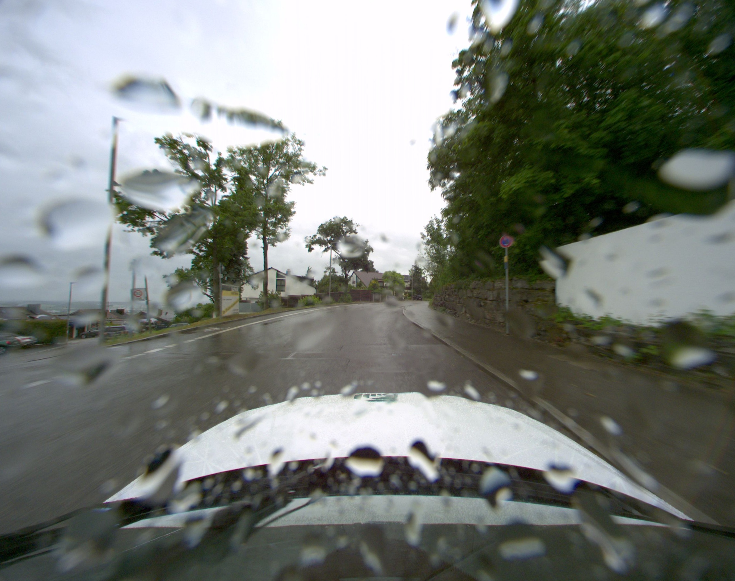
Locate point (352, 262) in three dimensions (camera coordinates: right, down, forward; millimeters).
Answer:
(-3094, -3889, 41591)

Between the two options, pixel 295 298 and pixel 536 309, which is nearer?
pixel 536 309

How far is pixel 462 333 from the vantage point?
9159 mm

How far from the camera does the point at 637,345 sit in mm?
5045

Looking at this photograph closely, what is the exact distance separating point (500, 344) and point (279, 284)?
45854mm

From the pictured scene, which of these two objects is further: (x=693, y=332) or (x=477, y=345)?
(x=477, y=345)

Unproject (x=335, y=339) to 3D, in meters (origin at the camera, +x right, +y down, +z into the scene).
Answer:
(-1.17, 1.60, 8.76)

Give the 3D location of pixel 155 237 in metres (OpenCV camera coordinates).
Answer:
(-11.87, -2.79, 15.05)

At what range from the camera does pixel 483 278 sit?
497 inches

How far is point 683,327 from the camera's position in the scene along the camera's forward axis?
15.4ft

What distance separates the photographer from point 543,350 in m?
6.33

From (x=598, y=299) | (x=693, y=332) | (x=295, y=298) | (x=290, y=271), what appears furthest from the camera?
(x=290, y=271)

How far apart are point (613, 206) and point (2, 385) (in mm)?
17573

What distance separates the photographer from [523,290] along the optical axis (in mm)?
9582

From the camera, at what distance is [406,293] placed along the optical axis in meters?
63.0

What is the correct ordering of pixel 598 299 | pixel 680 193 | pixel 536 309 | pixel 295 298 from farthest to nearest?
pixel 295 298 > pixel 680 193 > pixel 536 309 > pixel 598 299

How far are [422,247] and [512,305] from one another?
2458 centimetres

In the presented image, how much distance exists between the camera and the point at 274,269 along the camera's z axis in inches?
1866

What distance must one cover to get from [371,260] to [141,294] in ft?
101

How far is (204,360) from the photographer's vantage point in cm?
633

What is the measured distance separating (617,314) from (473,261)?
399 inches

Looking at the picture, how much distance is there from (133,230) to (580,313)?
2084cm

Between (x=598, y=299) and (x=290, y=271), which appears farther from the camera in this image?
(x=290, y=271)
